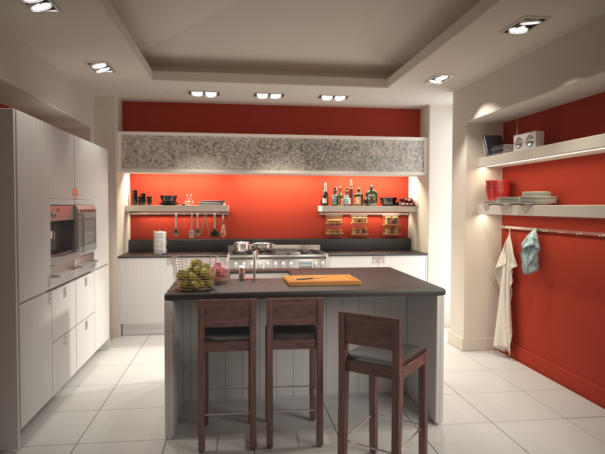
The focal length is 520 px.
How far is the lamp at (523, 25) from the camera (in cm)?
392.7
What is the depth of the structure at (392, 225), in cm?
773.7
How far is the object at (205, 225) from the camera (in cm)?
743.8
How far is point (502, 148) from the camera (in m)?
5.524
